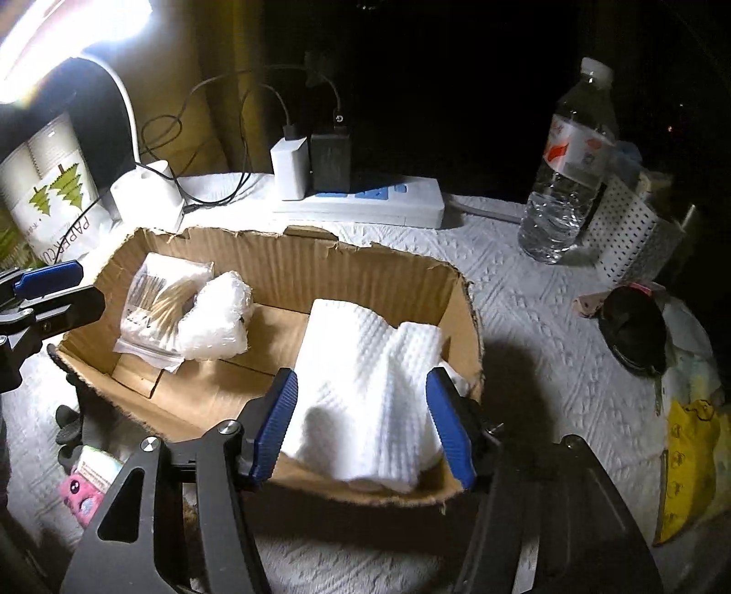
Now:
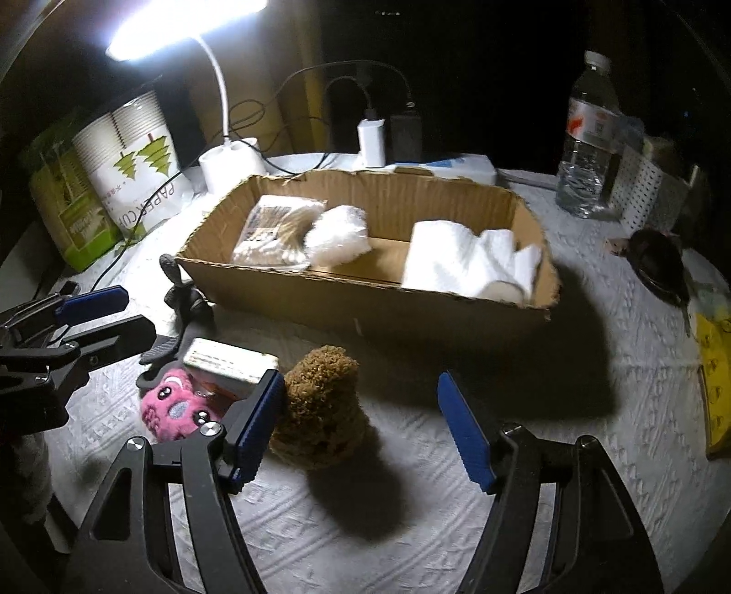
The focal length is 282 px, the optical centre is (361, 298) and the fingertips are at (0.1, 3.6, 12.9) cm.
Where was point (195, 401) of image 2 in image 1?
[98, 499]
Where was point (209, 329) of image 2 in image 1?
[100, 425]
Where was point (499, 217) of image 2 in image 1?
[429, 296]
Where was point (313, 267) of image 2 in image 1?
[193, 359]
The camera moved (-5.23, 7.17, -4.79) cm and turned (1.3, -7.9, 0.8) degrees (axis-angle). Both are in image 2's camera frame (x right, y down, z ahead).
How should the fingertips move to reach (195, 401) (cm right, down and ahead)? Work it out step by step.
Match in image 1: (98, 499)
Lens distortion: too large to triangulate
Depth by eye ≈ 15.0 cm
Right of the camera ≈ -10.8 cm
Down from the camera ≈ 6.7 cm
Offset = (right, down, depth) - fingertips = (-10.8, 6.7, 15.0) - (0.1, 3.6, 12.9) = (-10.9, 3.1, 2.1) cm
Between the fingers? no
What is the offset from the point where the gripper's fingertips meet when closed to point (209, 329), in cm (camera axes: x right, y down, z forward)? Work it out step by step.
Match in image 1: (100, 425)
Lens distortion: too large to triangulate
Depth by eye ≈ 19.6 cm
Right of the camera ≈ -11.9 cm
Down from the camera ≈ 2.5 cm
Offset = (right, down, depth) - fingertips = (-11.9, 2.5, 19.6) - (0.1, 3.6, 12.9) = (-12.0, -1.1, 6.7) cm
Between the fingers? no
